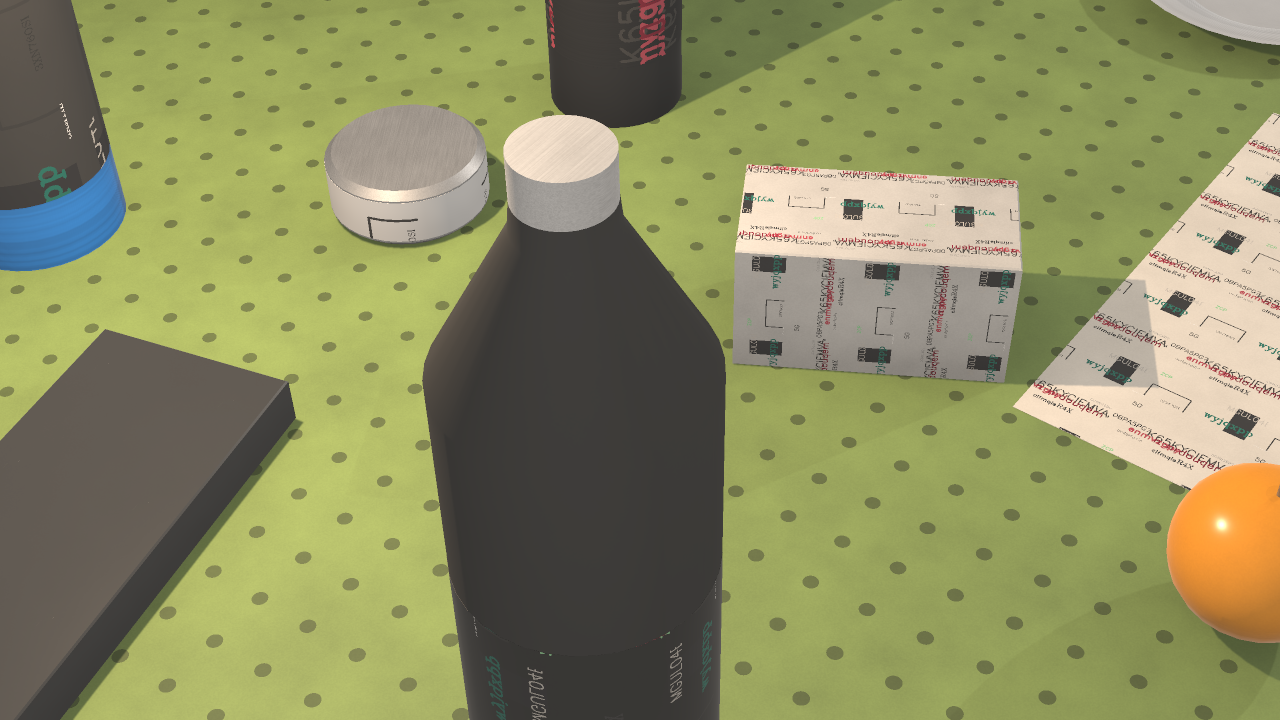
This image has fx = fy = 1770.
Between the bottle located at (579,455) and the box located at (877,272), the object deeper in the scene is the box.
With the surface at (668,419) set to zero depth, the surface at (82,491) sits at 28 centimeters.
In this image, the depth of the can located at (407,174) is roughly 91 centimeters.
The surface at (1222,233) is at a depth of 92 centimeters.
